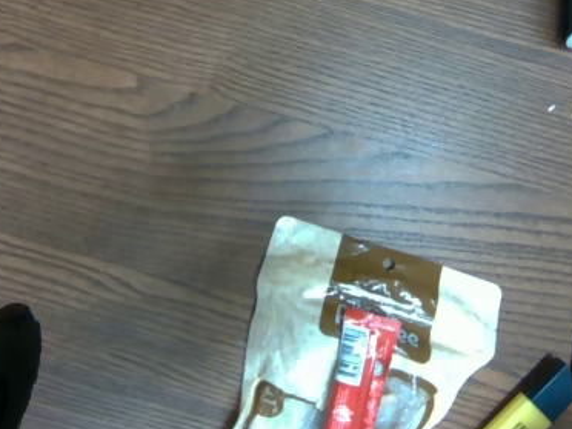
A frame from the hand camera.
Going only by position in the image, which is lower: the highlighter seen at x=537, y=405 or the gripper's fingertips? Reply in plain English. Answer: The highlighter seen at x=537, y=405 is lower in the image.
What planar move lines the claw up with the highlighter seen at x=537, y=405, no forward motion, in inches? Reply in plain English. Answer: 5.9 inches to the right and 8.1 inches down in the tool frame.
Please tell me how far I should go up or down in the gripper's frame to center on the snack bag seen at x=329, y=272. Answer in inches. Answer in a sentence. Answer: The up/down offset of the snack bag seen at x=329, y=272 from the tool axis, in the gripper frame, is 5.2 inches down.
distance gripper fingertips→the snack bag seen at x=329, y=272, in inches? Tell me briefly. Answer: About 8.8 inches from the snack bag seen at x=329, y=272.
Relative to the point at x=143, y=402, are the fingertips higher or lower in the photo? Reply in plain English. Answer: In the photo, the fingertips appear higher than the point at x=143, y=402.
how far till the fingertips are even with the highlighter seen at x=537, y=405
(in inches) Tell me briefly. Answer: 5.6 inches in the pointing direction.
